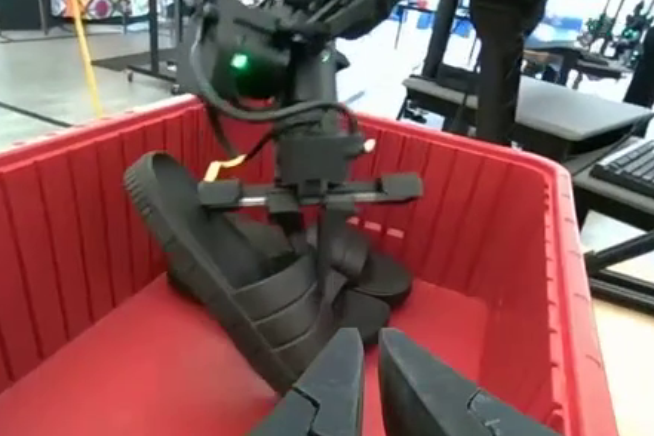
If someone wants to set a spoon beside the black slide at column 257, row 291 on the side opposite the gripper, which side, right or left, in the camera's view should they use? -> Left.
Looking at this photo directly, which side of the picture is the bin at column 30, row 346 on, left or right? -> Left.
